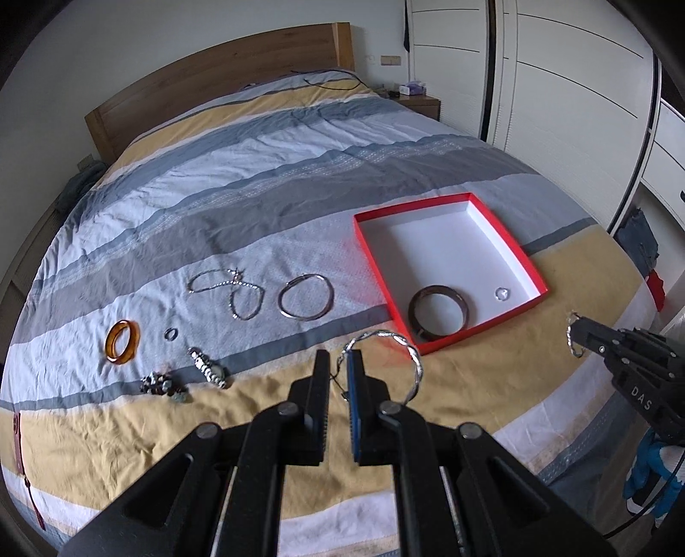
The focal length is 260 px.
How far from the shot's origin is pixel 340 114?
0.87 metres

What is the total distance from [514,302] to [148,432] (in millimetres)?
496

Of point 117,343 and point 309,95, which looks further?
point 309,95

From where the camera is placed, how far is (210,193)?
53.0cm

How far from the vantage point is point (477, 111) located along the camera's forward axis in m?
1.14

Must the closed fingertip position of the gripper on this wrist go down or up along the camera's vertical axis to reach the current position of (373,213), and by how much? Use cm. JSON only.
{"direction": "up", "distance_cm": 14.1}

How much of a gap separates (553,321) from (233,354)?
16.23 inches

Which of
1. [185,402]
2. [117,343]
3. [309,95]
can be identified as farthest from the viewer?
[309,95]

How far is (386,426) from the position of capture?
7.2cm

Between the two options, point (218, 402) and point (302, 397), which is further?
point (218, 402)

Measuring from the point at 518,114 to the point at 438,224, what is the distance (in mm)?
1217

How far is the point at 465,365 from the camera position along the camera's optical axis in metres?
0.25

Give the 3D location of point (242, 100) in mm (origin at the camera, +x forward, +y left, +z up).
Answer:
(1054, 510, 992)

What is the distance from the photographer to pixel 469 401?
22.6 centimetres

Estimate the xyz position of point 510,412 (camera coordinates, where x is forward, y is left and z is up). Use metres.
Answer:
(0.209, -0.179, -0.129)

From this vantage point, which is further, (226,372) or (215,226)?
(215,226)

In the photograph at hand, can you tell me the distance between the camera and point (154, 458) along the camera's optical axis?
7.89 inches

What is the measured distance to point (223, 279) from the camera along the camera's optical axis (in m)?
0.36

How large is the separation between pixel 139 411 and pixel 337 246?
1.182 ft

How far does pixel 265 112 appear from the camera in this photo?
1015 mm

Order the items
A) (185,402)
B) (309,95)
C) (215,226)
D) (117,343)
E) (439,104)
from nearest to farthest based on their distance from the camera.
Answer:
(185,402) < (117,343) < (215,226) < (309,95) < (439,104)

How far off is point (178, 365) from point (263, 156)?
582 millimetres

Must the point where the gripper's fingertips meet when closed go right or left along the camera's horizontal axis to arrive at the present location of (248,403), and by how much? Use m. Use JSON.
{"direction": "left", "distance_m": 0.095}

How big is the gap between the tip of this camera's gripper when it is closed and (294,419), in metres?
0.06

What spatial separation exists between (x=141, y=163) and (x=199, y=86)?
0.69 m

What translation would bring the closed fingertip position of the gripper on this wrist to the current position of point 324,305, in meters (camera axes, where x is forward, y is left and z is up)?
(0.191, 0.018, 0.015)

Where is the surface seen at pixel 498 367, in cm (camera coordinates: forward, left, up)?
(24.3, -17.6, -8.7)
